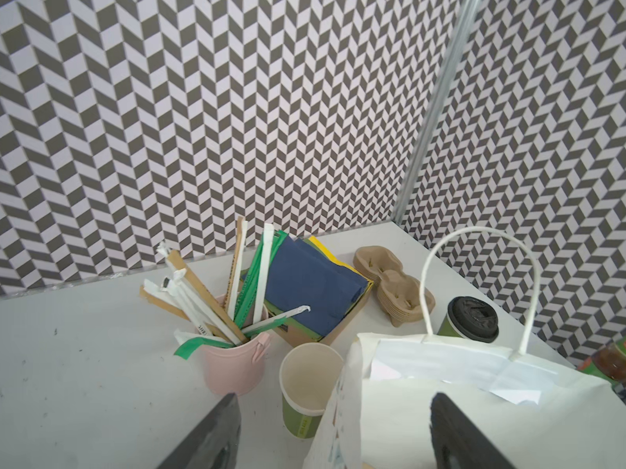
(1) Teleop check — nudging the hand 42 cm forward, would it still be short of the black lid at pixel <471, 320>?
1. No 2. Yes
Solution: 1.
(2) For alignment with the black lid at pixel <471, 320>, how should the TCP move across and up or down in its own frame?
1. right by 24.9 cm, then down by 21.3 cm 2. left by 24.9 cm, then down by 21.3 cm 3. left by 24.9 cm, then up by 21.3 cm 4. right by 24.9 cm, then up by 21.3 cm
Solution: 1.
